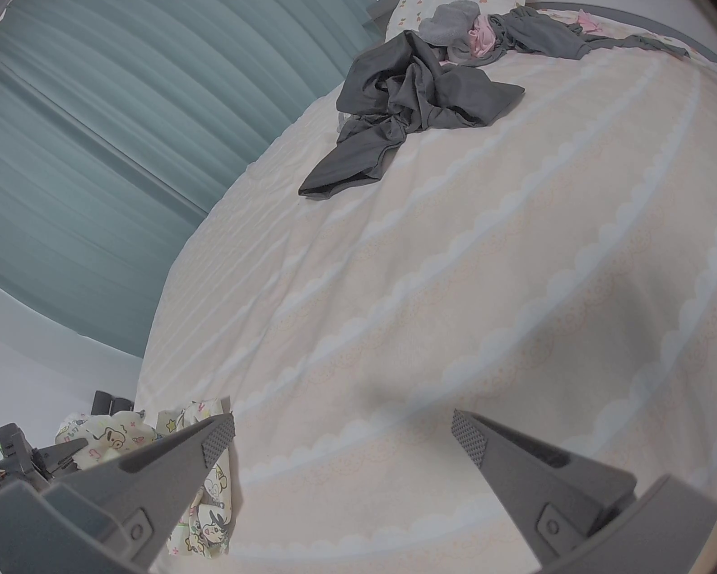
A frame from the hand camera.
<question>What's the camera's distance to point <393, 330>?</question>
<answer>177 mm.</answer>
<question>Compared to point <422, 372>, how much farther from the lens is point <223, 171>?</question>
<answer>1028 mm.</answer>
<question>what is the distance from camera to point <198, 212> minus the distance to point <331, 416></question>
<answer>1077 mm.</answer>
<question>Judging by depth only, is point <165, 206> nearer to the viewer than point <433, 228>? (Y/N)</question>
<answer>N.</answer>
